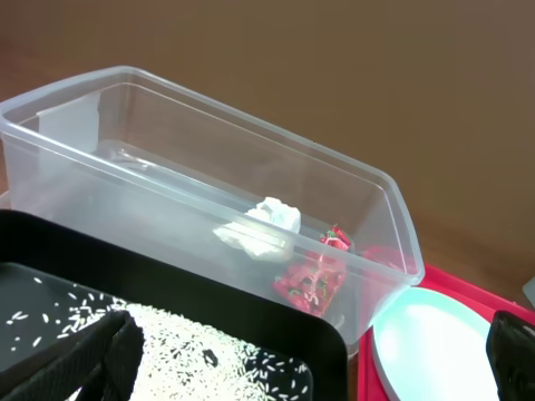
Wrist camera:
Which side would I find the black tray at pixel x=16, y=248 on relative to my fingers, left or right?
Left
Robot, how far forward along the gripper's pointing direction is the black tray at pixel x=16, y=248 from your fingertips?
5.6 in
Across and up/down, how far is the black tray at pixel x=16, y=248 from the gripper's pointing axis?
8.4 in to the left / 2.8 in down
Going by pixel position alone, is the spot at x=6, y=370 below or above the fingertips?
Below
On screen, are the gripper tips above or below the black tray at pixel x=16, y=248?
Below
